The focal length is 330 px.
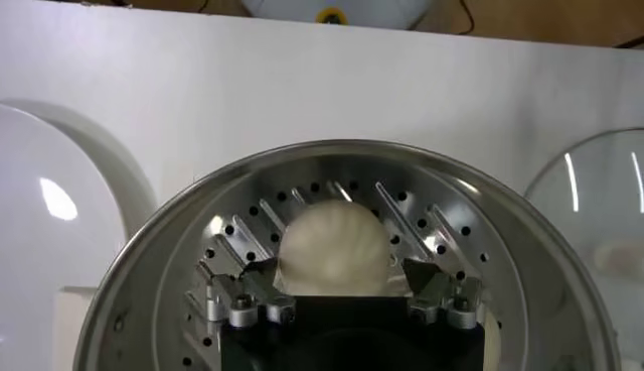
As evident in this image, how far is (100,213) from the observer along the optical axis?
14.91 inches

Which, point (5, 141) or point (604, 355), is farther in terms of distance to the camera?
point (5, 141)

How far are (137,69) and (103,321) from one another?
29.4 cm

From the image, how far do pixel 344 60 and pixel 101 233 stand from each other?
0.346 meters

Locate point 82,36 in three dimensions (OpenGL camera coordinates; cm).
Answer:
(-27.5, 16.9, -36.8)

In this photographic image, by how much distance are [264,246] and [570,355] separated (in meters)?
0.210

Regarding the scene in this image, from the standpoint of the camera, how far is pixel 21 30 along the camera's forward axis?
36.7 cm

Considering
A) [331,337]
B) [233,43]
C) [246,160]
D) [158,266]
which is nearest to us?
[331,337]

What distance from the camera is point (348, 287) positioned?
0.707ft

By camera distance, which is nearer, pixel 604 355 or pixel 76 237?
pixel 604 355

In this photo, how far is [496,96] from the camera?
1.245 feet

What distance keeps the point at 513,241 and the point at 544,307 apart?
4.6cm

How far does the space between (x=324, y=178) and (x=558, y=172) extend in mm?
312

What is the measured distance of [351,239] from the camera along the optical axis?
20.6cm

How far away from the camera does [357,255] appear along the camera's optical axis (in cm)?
20.9

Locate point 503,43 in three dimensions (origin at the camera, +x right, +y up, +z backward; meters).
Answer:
(0.204, 0.163, -0.374)

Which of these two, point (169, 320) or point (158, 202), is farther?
point (158, 202)

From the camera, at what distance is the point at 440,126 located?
381 millimetres

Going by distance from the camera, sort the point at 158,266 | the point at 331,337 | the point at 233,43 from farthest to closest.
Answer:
1. the point at 233,43
2. the point at 158,266
3. the point at 331,337

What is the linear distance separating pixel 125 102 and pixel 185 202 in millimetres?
250

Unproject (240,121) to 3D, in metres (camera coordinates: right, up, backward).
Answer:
(-0.098, 0.075, -0.379)

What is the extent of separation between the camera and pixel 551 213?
0.391 meters

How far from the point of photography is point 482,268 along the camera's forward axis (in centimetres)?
24.4
